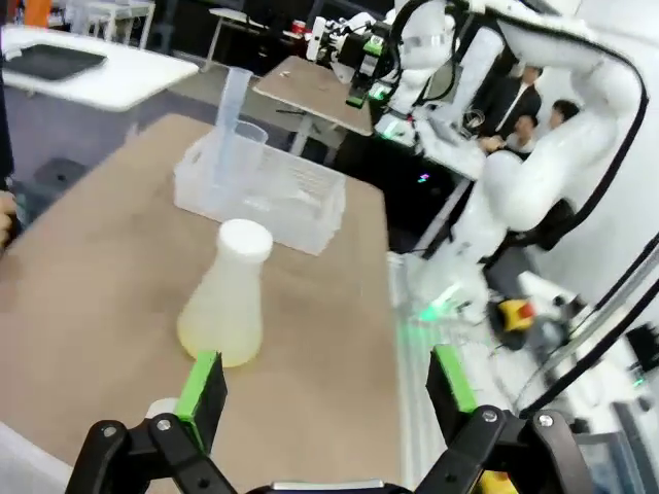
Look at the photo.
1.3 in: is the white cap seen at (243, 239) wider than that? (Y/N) Y
